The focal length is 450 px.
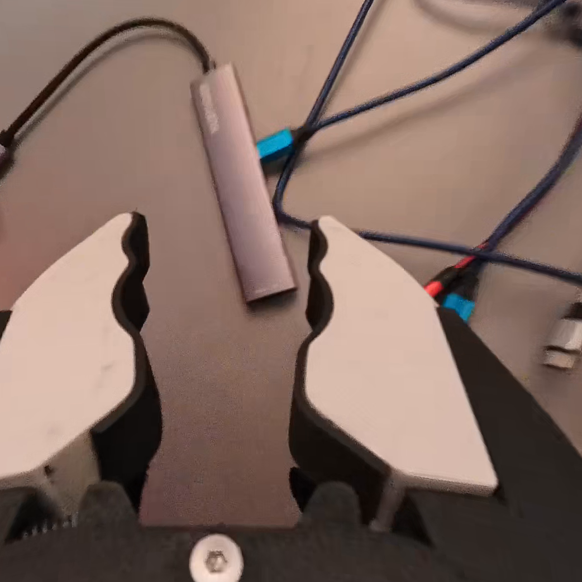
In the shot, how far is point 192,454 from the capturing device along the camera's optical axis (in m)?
0.176

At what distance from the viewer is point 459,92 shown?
189 millimetres

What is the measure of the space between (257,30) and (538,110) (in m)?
0.124

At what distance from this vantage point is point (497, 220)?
0.593 feet

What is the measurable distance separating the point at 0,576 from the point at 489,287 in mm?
169

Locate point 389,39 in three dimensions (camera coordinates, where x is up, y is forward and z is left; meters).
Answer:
(0.111, 0.195, -0.042)

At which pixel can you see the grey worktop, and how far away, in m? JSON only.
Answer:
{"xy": [100, 15], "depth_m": 0.210}

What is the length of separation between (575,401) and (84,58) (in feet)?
0.815

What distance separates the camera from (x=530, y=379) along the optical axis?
172 millimetres

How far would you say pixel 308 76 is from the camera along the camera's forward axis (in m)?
0.196

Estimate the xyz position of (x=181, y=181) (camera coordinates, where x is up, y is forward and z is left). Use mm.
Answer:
(50, 193, 50)

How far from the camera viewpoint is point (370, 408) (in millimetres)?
76

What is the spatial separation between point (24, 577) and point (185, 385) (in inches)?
5.20

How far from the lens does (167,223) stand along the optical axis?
191mm

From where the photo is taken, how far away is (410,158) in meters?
0.187
